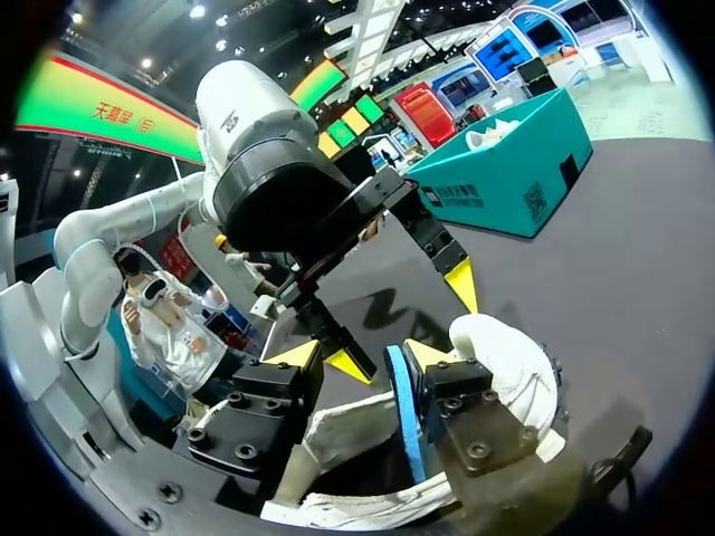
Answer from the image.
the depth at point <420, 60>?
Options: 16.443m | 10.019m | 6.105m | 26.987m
6.105m
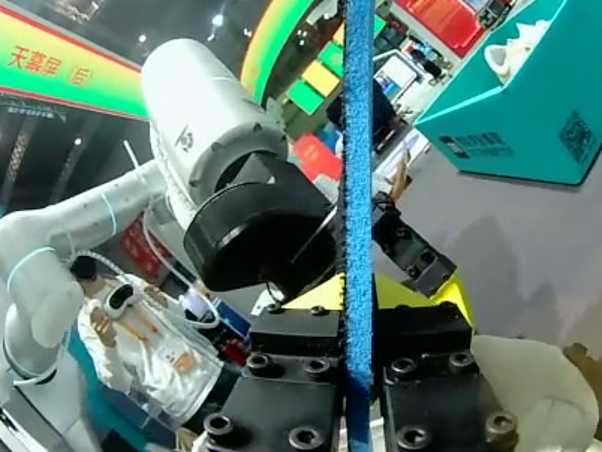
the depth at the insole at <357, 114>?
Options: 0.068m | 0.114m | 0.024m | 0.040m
0.068m
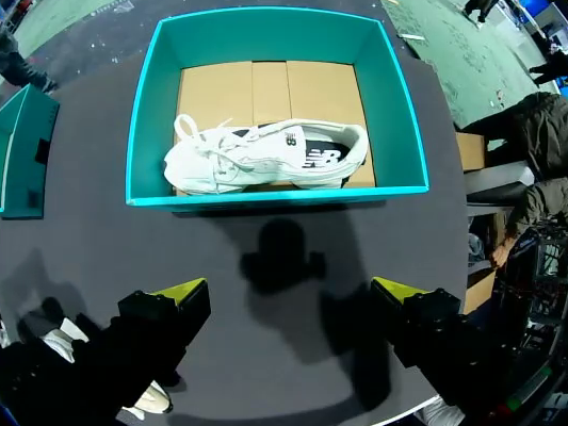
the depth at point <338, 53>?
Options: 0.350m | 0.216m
0.350m
